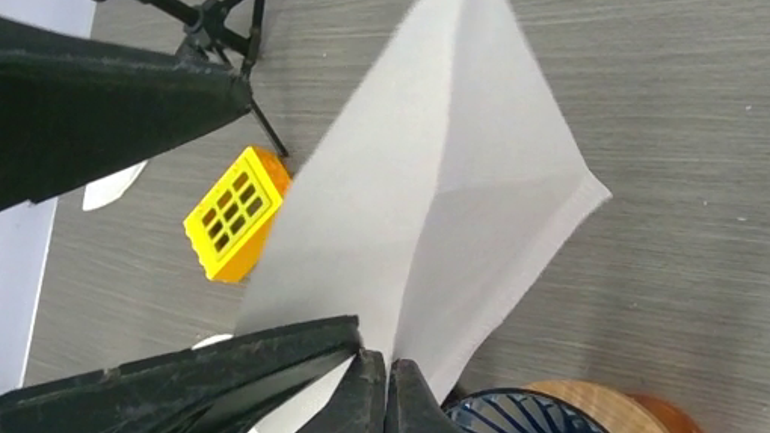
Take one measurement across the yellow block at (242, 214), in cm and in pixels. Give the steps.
True size ≈ 10.9 cm
Edge pixels: (200, 265), (284, 166)
Apparent size = √((284 - 200)² + (265 - 166)²) = 130 px
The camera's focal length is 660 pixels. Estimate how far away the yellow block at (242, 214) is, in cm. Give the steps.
Depth = focal length × true size / apparent size = 660 × 10.9 / 130 = 55.3 cm
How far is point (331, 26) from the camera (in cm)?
54.2
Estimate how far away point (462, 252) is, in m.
0.14
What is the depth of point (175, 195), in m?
0.62
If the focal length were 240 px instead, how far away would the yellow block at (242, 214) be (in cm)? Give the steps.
Depth = focal length × true size / apparent size = 240 × 10.9 / 130 = 20.1 cm
